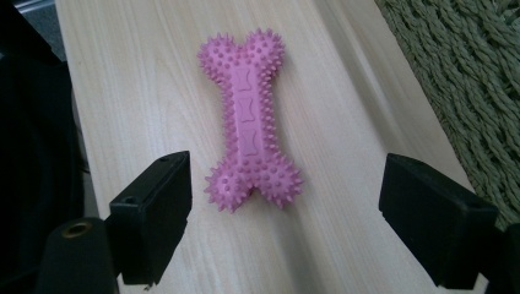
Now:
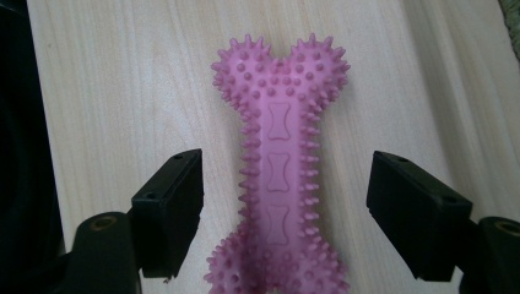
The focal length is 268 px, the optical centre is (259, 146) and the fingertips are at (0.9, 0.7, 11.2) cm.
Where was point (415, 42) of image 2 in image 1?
[329, 32]
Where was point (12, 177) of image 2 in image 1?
[37, 179]
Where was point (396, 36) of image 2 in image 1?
[317, 29]
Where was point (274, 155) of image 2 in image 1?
[242, 100]
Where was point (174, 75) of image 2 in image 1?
[171, 71]
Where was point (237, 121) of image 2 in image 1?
[217, 95]
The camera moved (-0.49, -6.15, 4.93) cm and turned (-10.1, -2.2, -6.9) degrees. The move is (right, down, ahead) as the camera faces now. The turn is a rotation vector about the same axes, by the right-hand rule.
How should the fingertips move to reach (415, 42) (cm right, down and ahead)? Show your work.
Match in image 1: (329, 32)
Lens distortion: small
Corrected for the turn = (329, 32) rotated by (10.1, 2.2, 6.9) degrees = (365, -19)
Parallax in y = -19 - 42 = -61 px
Pixels from centre = -19 - 146 = -165 px
Depth = (focal length * move down - pixels from centre * move ahead) / parallax = (268 * (-6.15) - (-165) * 4.93) / (-61) = (-1648.2 - (-813.45)) / (-61) = -834.75 / (-61) = 13.7 cm
Right of the camera ~ 8.1 cm
Down from the camera ~ -5.4 cm
From the fingertips = (right, down, depth) - fingertips = (8.1, -5.4, 13.7) - (0.9, 0.7, 11.2) = (7.2, -6.1, 2.5) cm
Between the fingers? no
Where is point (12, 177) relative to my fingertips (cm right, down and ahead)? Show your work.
Match in image 1: (37, 179)
Lens distortion: small
Corrected for the turn = (37, 179) rotated by (10.1, 2.2, 6.9) degrees = (54, 106)
Parallax in y = 106 - 177 = -71 px
Pixels from centre = 106 - 146 = -40 px
Depth = (focal length * move down - pixels from centre * move ahead) / parallax = (268 * (-6.15) - (-40) * 4.93) / (-71) = (-1648.2 - (-197.2)) / (-71) = -1451 / (-71) = 20.4 cm
Right of the camera ~ -19.0 cm
Down from the camera ~ 2.3 cm
From the fingertips = (right, down, depth) - fingertips = (-19.0, 2.3, 20.4) - (0.9, 0.7, 11.2) = (-19.9, 1.6, 9.2) cm
Between the fingers? no
